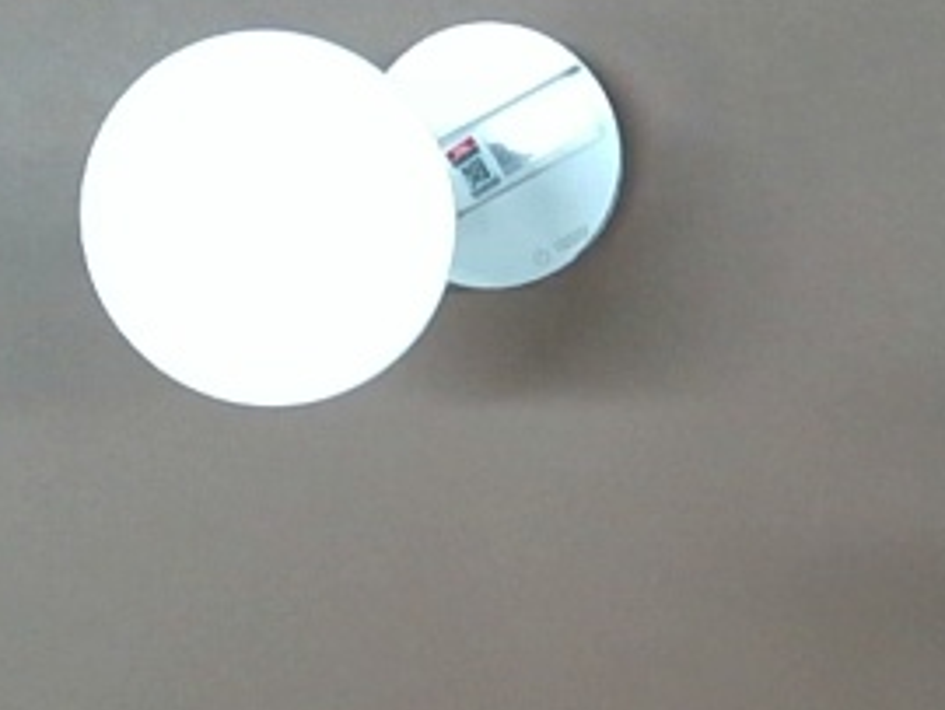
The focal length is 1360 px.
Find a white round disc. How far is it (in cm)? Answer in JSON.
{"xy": [264, 190], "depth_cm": 42.7}
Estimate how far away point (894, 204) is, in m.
0.631
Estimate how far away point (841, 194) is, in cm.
63.2
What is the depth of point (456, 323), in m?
0.652
